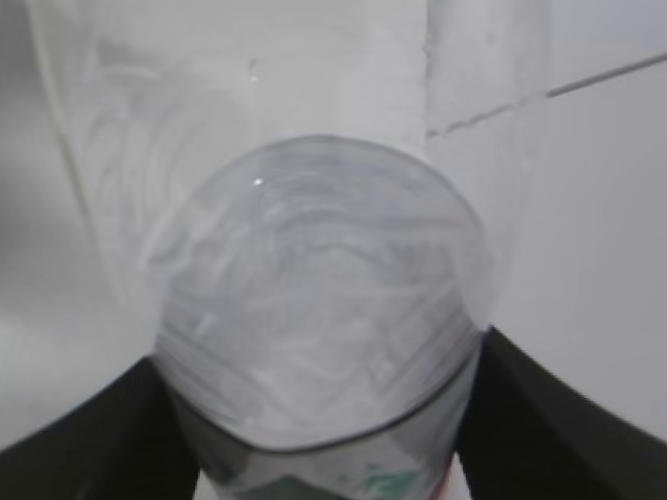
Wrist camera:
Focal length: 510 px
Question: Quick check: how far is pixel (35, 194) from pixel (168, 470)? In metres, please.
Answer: 0.205 m.

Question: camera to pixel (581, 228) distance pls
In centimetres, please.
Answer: 38.5 cm.

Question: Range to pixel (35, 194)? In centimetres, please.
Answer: 24.7 cm.

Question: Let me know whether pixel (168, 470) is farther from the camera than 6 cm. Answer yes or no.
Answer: Yes.

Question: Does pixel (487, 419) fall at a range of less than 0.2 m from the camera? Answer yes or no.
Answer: Yes.

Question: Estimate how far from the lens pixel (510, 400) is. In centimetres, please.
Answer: 8.1 cm.

